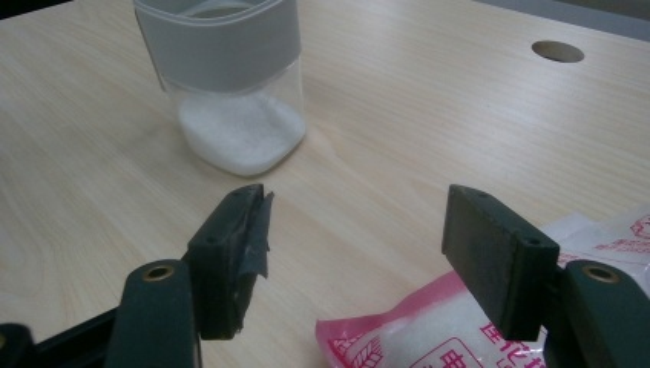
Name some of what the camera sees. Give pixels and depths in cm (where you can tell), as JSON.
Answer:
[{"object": "bag", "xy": [399, 328]}, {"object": "jar", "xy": [230, 69], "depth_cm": 16.3}]

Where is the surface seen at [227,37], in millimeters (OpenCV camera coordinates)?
(-44, -68, 152)

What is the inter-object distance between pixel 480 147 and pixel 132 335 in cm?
24.8

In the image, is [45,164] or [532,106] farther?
[532,106]

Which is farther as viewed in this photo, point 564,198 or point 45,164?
point 45,164

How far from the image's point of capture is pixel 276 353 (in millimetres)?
153

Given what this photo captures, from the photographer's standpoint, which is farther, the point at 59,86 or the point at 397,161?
the point at 59,86

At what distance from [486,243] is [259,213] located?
2.31 inches

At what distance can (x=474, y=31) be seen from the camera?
38.1 cm

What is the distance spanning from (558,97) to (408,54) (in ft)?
0.469

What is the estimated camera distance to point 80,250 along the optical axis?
0.190 metres

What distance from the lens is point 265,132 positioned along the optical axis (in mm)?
211

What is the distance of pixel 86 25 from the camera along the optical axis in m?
0.392

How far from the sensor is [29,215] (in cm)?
20.7

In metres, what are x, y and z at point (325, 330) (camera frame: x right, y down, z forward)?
(0.001, 0.059, 0.135)

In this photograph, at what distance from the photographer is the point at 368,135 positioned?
254mm

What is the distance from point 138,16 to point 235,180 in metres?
0.106

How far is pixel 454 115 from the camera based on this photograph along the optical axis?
27.1 centimetres
